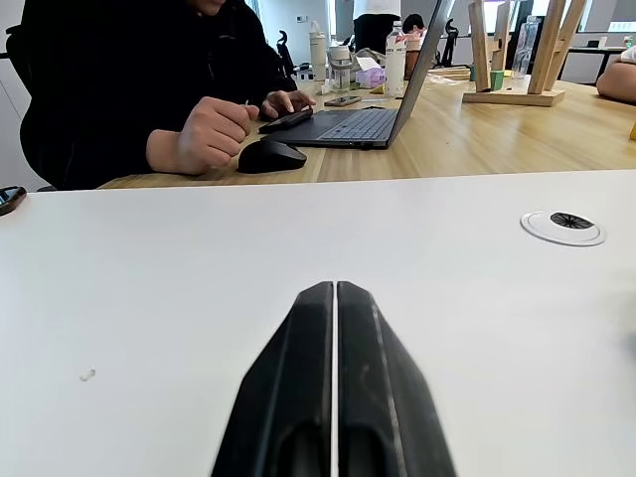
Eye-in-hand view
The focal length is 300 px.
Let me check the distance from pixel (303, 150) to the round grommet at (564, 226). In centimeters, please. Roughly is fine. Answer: 37 cm
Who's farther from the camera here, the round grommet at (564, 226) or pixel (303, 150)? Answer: pixel (303, 150)
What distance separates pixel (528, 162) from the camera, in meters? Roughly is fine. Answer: 0.38 m
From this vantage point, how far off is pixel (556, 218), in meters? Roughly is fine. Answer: 0.26 m
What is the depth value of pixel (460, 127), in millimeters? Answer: 541 mm
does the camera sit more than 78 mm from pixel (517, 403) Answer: yes
